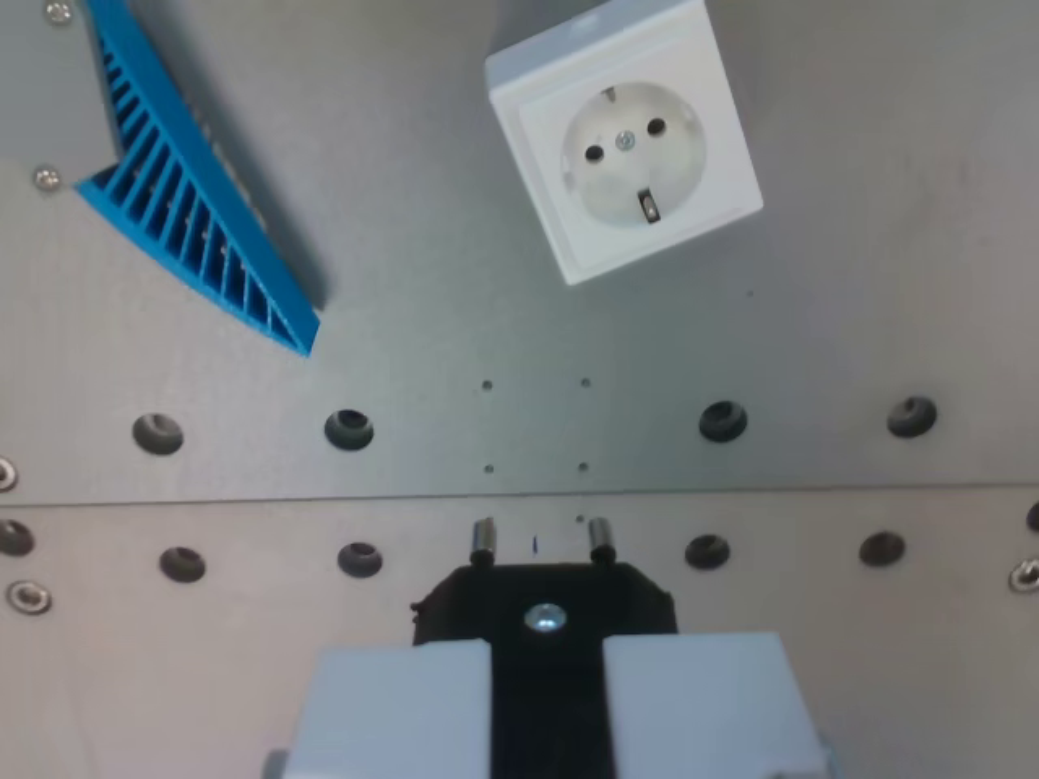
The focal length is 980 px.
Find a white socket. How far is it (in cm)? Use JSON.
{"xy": [614, 109], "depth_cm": 27.6}
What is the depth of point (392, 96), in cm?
31.1
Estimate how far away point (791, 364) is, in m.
0.361
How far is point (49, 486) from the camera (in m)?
0.376
